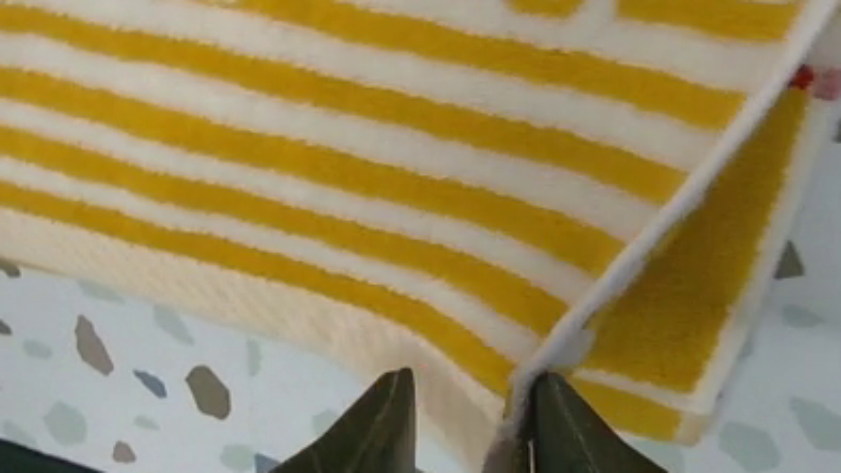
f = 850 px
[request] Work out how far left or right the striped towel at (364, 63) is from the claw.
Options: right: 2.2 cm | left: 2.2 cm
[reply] left: 2.2 cm
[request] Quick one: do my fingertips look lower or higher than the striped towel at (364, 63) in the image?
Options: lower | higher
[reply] lower
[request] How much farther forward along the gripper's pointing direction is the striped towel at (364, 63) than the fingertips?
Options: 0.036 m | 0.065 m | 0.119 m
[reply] 0.065 m
